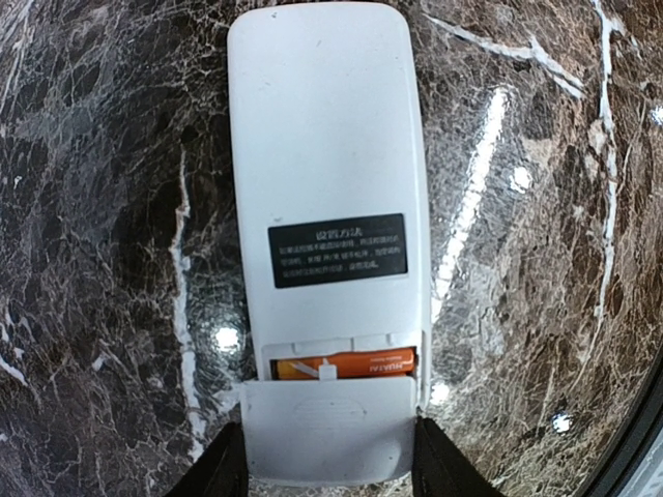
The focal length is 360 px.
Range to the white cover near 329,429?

0.089 m

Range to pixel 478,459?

0.128 m

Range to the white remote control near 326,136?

0.091 m

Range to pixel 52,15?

0.096 m

